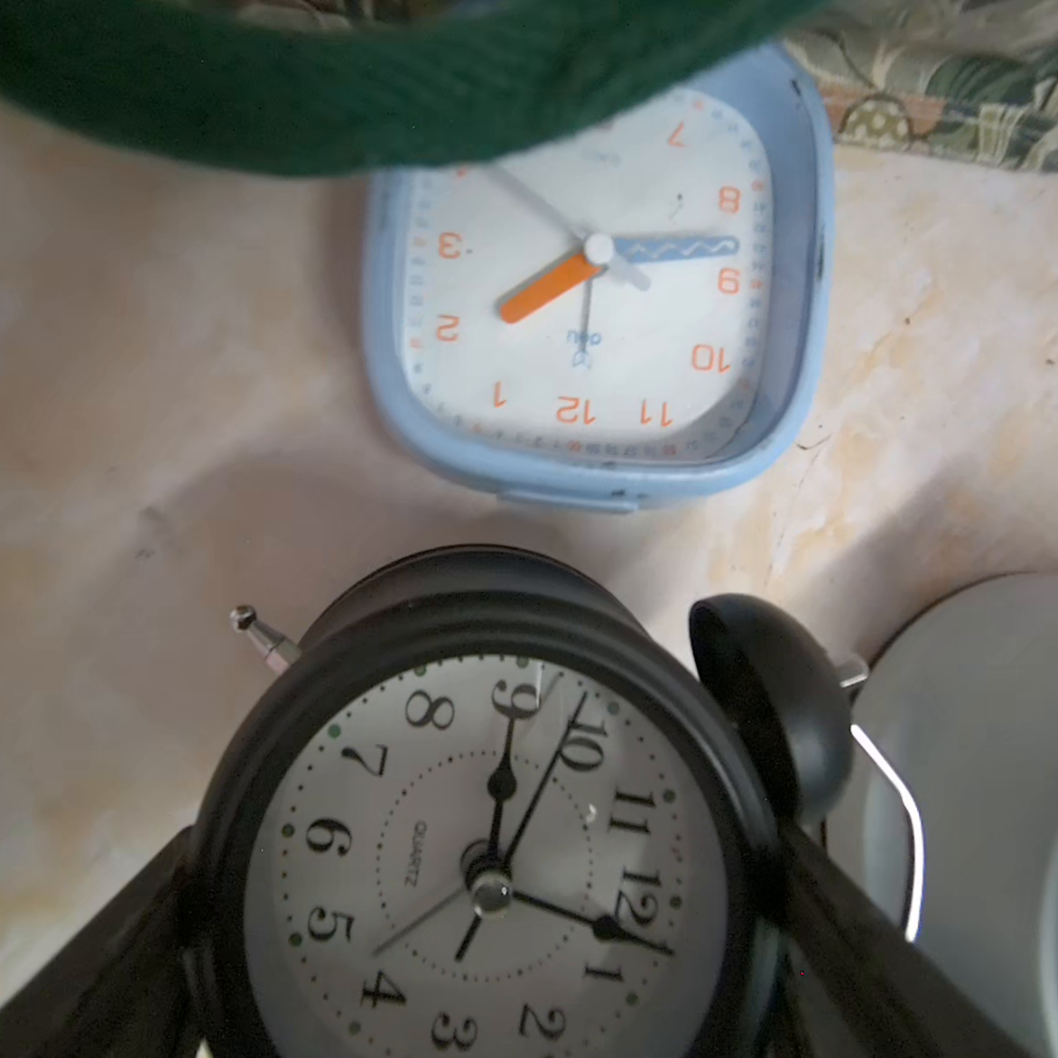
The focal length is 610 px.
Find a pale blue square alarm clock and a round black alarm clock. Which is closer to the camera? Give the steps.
Pale blue square alarm clock: at (596, 283), depth ~ 12.5 cm
Round black alarm clock: at (494, 870), depth ~ 8.3 cm
Depths: 8.3 < 12.5
Answer: round black alarm clock
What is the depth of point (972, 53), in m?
0.146
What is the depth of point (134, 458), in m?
0.145
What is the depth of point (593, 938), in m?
0.084
